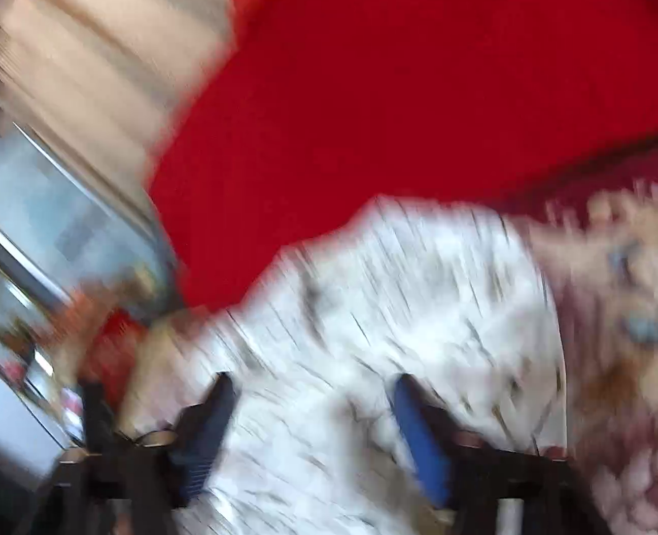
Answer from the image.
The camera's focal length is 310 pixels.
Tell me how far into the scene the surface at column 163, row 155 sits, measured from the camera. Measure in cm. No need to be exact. ~76 cm
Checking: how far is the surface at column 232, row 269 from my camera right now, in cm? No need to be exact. ~66 cm
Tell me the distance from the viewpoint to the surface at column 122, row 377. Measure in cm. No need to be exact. ~77 cm
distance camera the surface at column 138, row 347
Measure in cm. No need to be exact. ~82 cm
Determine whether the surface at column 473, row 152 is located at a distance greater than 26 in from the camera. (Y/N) N
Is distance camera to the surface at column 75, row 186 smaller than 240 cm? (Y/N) Y
